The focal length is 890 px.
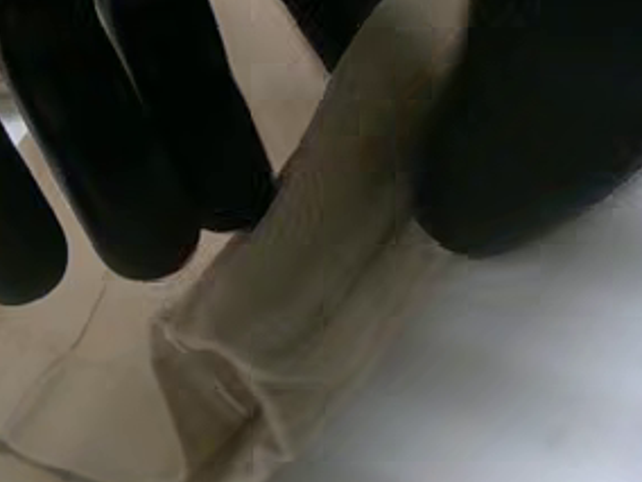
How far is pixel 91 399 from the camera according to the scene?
254mm

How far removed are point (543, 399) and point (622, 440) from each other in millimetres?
21

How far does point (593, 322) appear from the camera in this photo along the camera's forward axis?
0.767 ft

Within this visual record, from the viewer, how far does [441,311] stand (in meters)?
0.247

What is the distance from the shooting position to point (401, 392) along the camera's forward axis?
0.772ft

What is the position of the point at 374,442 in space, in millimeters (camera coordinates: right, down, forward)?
(13, 52, 229)

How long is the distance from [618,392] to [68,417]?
15.0cm

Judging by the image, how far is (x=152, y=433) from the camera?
24.2 centimetres

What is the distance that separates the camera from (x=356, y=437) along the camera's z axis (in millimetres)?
230

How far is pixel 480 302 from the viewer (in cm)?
24.6

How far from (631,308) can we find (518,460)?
0.167 ft

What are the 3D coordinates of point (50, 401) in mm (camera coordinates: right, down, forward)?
(-81, 48, 257)

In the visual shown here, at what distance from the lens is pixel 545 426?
0.220m

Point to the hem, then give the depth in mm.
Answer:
(116,394), 253 mm
